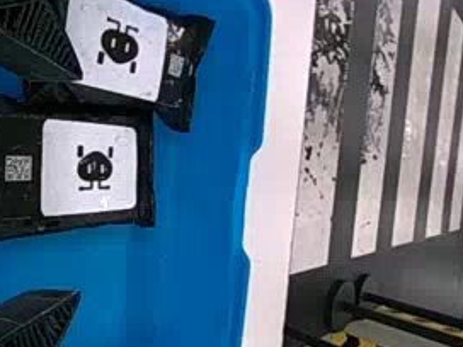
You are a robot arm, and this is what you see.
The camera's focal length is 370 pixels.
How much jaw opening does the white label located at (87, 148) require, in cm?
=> 6.4cm
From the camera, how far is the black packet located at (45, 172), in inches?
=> 8.6in
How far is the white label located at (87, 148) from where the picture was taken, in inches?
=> 9.3in
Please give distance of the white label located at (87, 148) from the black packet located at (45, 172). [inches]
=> 1.2in
